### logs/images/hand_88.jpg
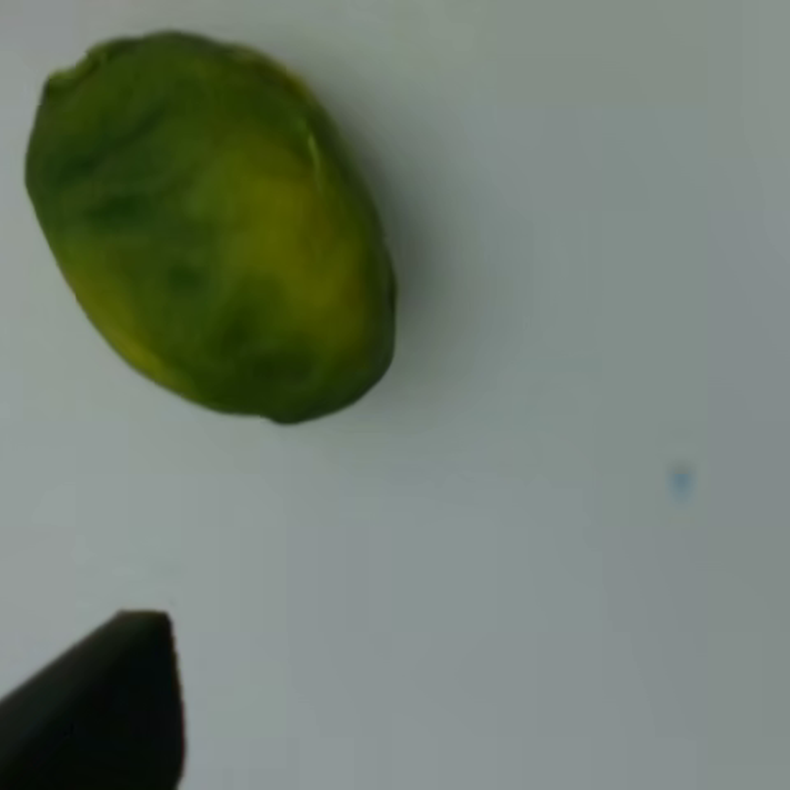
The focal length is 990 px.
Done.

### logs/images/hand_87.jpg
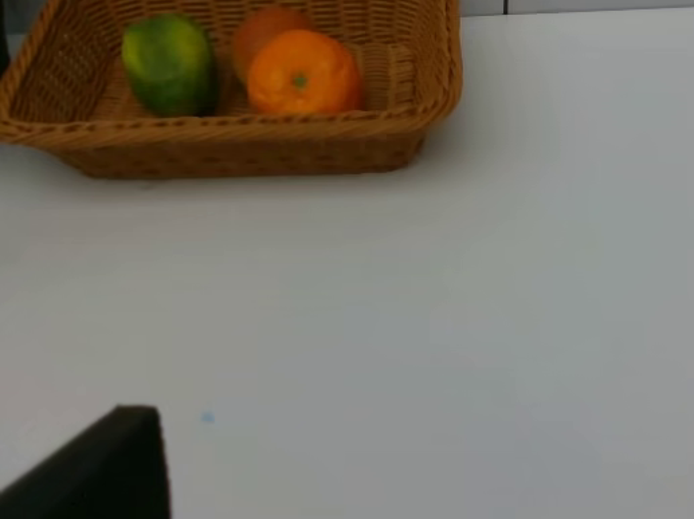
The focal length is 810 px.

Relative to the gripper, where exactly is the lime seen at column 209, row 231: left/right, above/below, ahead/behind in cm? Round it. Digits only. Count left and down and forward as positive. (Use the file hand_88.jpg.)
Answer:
(+5, -4, +7)
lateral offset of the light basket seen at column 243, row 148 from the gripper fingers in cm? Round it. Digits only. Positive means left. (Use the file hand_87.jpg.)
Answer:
+12
